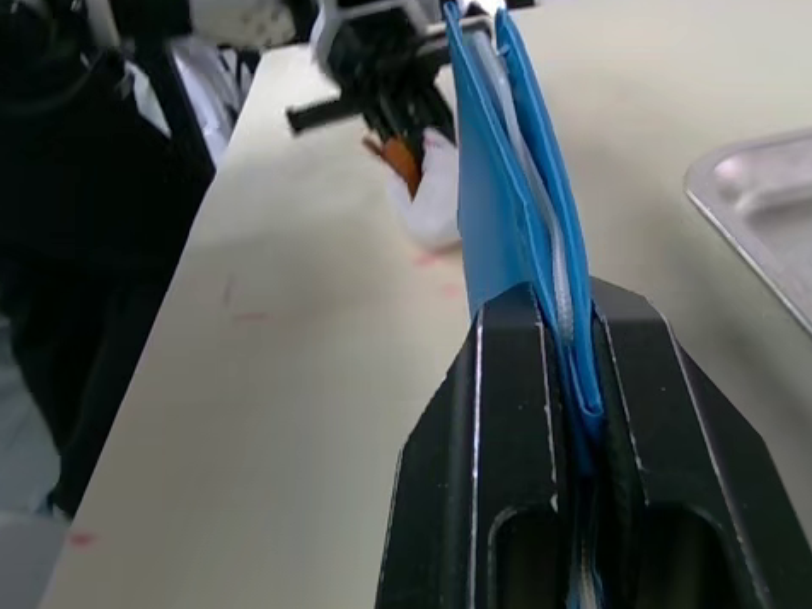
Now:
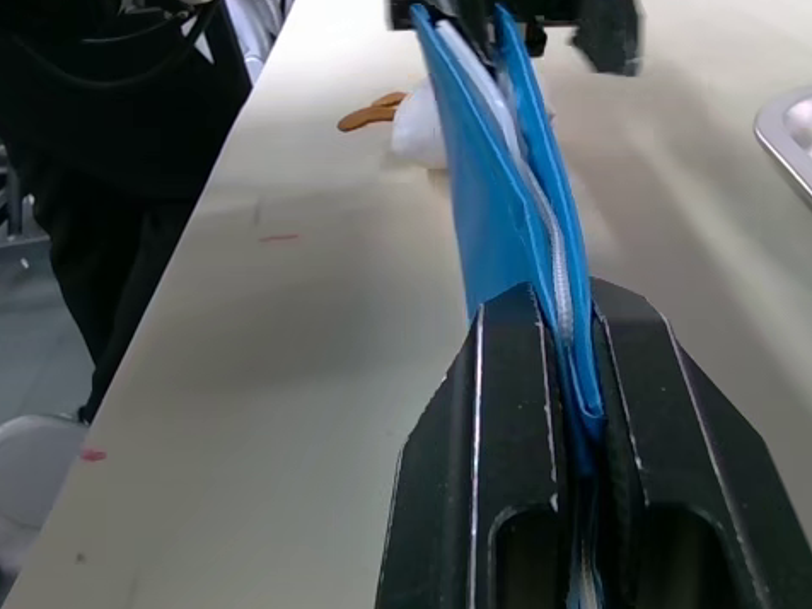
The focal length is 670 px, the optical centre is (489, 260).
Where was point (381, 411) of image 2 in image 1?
[355, 480]
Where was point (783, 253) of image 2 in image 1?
[716, 302]
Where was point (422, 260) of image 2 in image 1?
[386, 331]
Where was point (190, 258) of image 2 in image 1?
[163, 344]
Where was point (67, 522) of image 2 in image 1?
out of view
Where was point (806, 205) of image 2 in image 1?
[735, 256]
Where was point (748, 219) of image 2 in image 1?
[683, 272]
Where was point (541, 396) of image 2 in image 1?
on the gripper
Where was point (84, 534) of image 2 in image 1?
out of view
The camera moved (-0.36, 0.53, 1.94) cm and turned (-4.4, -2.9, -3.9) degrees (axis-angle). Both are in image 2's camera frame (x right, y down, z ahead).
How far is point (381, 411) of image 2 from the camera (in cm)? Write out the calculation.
Match in image 1: (355, 480)
Lens distortion: small
Corrected for the turn = (355, 480) rotated by (4.4, 2.9, 3.9) degrees = (380, 414)
Disparity in y = 414 - 411 = 3 px, too small to triangulate
Depth ≈ 19.0 cm
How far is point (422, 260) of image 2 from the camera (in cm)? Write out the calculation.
Match in image 1: (386, 331)
Lens distortion: small
Corrected for the turn = (386, 331) rotated by (4.4, 2.9, 3.9) degrees = (418, 273)
Disparity in y = 273 - 260 = 13 px
Pixels from centre = 273 - 260 = 13 px
Depth = (focal length * move down - pixels from centre * move ahead) / disparity = (670 * 0.53 - 13 * 1.94) / 13 = (355.1 - 25.22) / 13 = 329.88 / 13 = 25.4 cm
